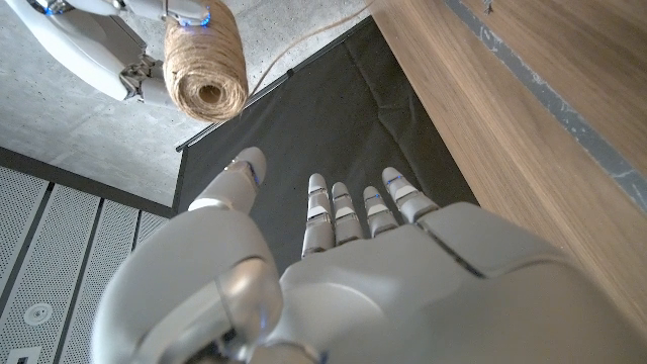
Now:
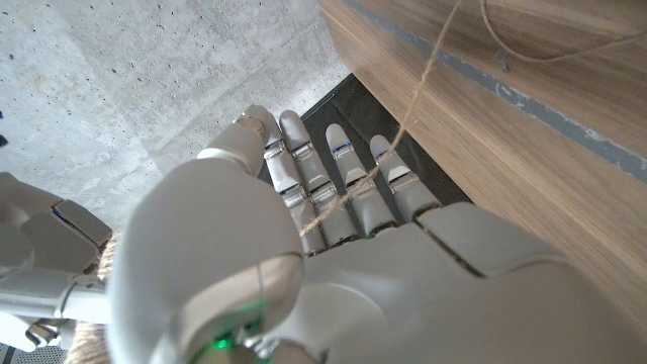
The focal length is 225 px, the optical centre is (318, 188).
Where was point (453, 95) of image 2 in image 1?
[449, 40]
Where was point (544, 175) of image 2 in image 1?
[503, 122]
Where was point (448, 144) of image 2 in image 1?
[440, 95]
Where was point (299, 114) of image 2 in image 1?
[311, 52]
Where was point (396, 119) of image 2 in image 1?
[403, 69]
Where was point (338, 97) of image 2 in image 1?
[352, 39]
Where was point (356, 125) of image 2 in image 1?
[364, 71]
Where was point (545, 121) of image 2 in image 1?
[509, 67]
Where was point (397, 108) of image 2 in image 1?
[405, 56]
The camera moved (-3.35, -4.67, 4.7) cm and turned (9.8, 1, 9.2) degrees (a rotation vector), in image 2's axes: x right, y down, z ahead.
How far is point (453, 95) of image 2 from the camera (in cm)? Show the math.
Match in image 1: (449, 40)
Lens distortion: small, but non-square pixels can throw off triangulation
Depth ≈ 31.3 cm
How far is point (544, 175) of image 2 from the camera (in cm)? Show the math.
Match in image 1: (503, 122)
Lens distortion: small
With the camera's turn undone = (503, 122) rotated by (-9.8, -1, -9.2) degrees = (479, 136)
Shift in x = 479 − 544 = -65 px
Pixels from centre = 479 − 318 = 161 px
Depth = (focal length × move right − pixels from centre × move ahead) / shift = (225 × (-3.35) − 161 × 4.7) / (-65) = (-753.75 − 756.7) / (-65) = -1510.45 / (-65) = 23.2 cm
